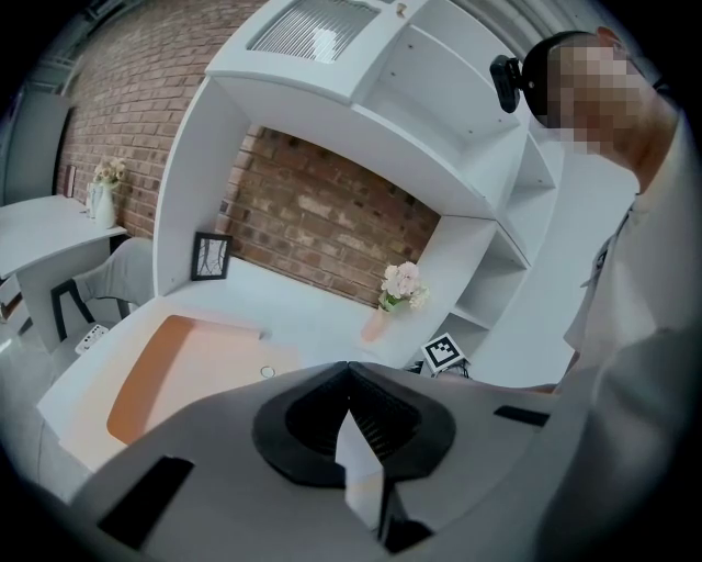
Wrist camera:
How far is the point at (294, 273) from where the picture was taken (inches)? 24.3 inches
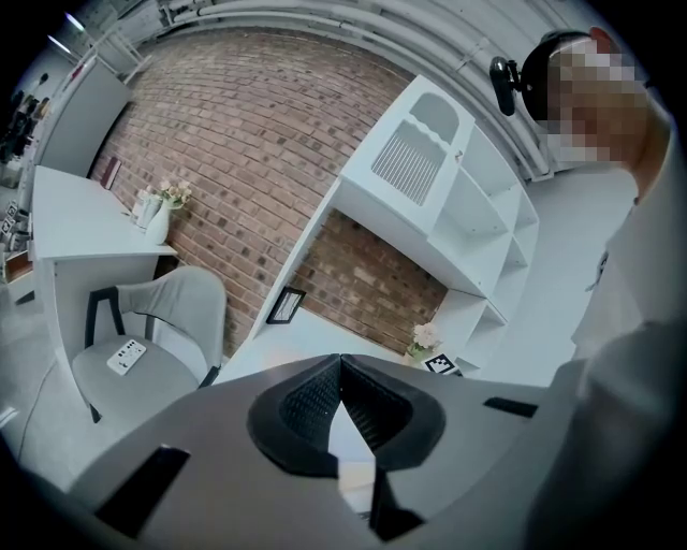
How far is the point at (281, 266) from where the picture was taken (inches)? 27.4 inches
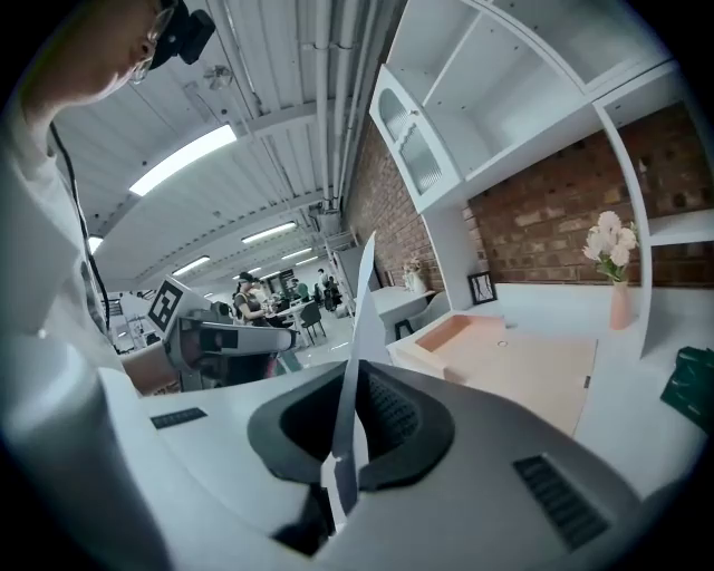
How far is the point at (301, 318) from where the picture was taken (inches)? 124.3 inches
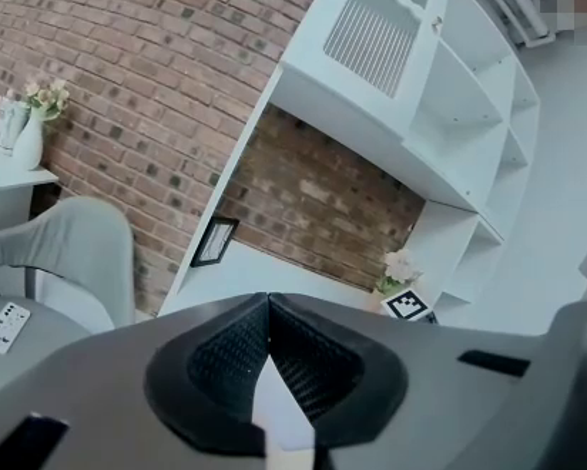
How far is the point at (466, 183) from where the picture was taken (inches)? 24.4 inches
